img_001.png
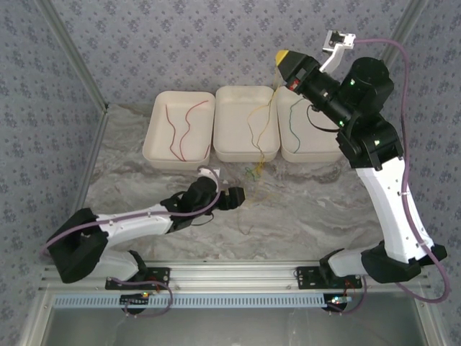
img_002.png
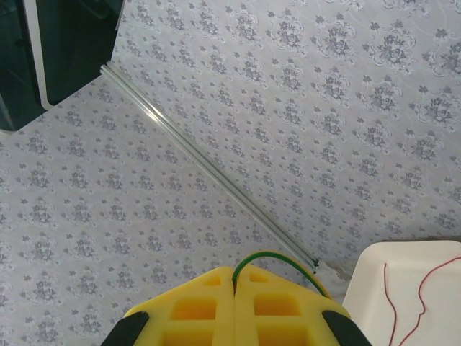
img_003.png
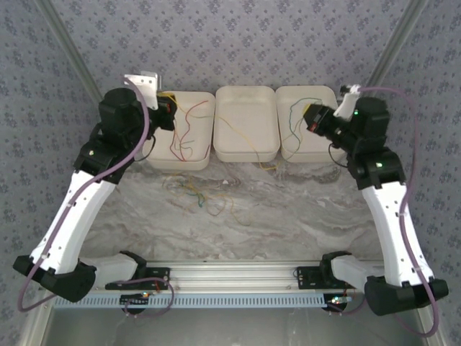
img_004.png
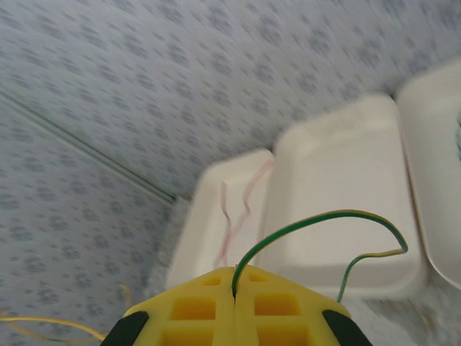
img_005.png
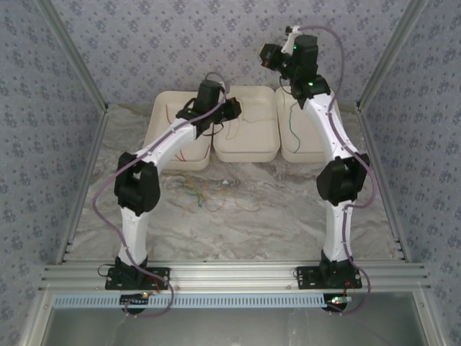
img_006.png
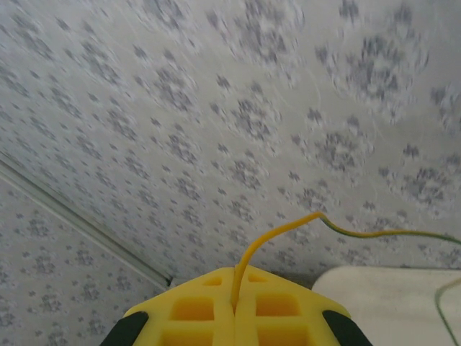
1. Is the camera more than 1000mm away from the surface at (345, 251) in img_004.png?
No
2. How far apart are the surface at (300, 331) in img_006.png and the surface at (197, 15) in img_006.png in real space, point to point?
I'd say 229mm.
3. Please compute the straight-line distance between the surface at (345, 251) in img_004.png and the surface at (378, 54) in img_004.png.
That's roughly 341mm.
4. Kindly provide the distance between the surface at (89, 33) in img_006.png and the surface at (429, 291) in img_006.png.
Looks like 505mm.
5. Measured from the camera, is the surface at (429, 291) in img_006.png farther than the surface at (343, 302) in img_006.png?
No
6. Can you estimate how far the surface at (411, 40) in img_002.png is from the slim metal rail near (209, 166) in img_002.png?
Around 629mm, point to point.
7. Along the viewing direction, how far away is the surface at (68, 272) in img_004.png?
Estimated at 757mm.
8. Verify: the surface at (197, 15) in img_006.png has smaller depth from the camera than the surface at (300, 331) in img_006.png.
No
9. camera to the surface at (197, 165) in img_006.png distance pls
About 368mm.
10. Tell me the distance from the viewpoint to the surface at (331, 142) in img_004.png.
About 634mm.
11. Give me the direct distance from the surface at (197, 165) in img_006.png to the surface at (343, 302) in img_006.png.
Around 314mm, point to point.
